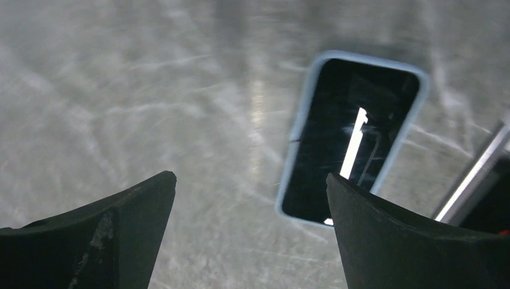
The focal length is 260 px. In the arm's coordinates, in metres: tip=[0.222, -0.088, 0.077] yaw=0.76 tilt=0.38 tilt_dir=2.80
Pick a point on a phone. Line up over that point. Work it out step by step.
Phone: at (365, 91)
Going straight down, the gripper lands at: (268, 123)
Offset right in the picture ≈ 0.066 m
Offset up in the picture ≈ 0.034 m
Picture right, in the arm's axes = (cos(yaw), sin(yaw)) = (cos(0.76), sin(0.76)) = (0.725, 0.689)
Picture up, in the arm's axes = (-sin(yaw), cos(yaw)) = (-0.689, 0.725)
Move = offset right × picture right + offset up × picture up = 0.066 × (0.725, 0.689) + 0.034 × (-0.689, 0.725) = (0.024, 0.070) m
Target = tip + move = (0.222, -0.088) + (0.024, 0.070) = (0.246, -0.018) m
Length of the move = √(0.024² + 0.070²) = 0.074 m
Lined up before moving (within 0.02 m)? 0.074 ≥ 0.02, so no
